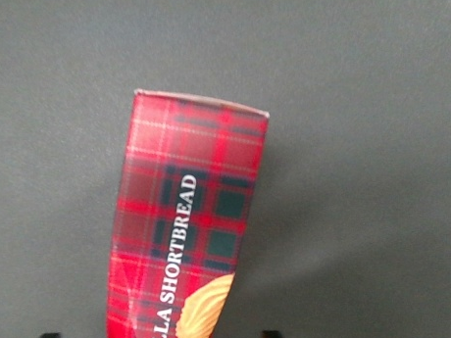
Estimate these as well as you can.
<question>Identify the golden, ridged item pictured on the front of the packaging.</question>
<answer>A shortbread biscuit</answer>
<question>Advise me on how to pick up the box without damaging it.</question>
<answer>Grip it gently by its opposite sides, because thin cardboard can crush under a tight squeeze.</answer>
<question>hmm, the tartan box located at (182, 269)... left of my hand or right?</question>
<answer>right</answer>
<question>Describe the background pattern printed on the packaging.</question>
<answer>It has a red plaid pattern with dark green squares and thin pale lines.</answer>
